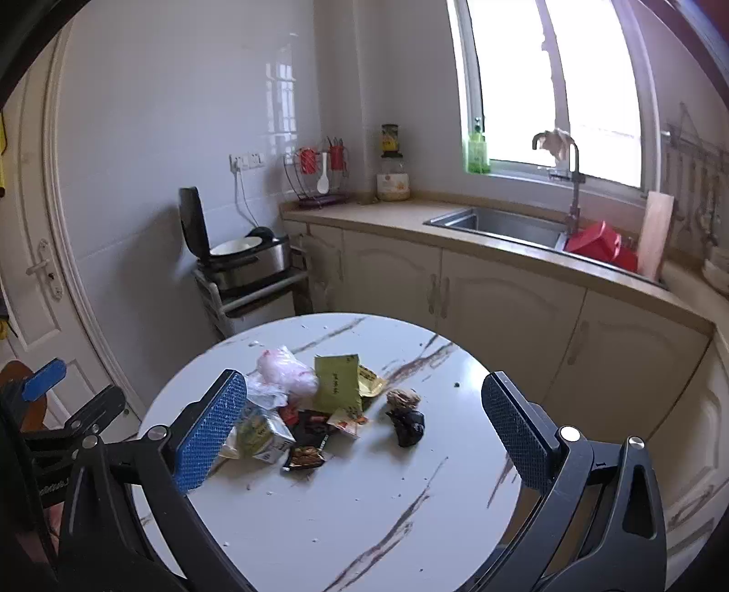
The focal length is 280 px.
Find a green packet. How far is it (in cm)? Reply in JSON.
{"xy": [337, 373], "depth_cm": 37.8}
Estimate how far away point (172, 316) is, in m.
1.128
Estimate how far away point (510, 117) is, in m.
1.016
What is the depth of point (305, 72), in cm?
122.2
